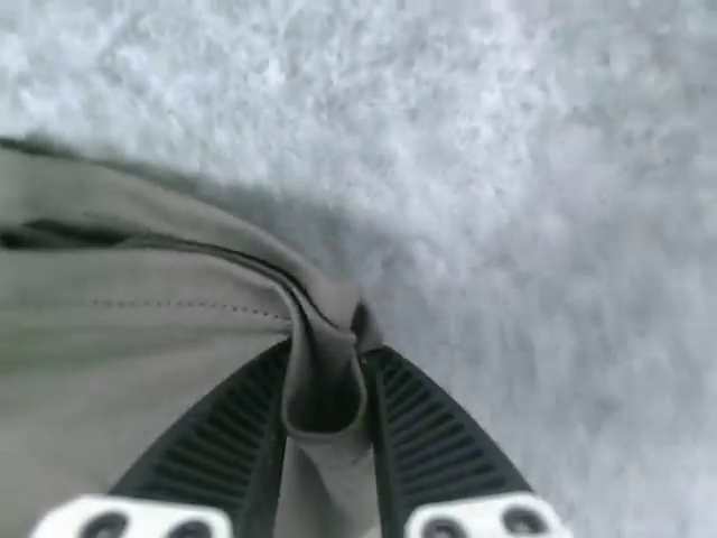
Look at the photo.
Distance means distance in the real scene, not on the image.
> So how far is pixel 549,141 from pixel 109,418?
~0.142 meters.
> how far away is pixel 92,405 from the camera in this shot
~0.140 meters.
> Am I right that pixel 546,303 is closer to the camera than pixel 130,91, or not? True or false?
False.
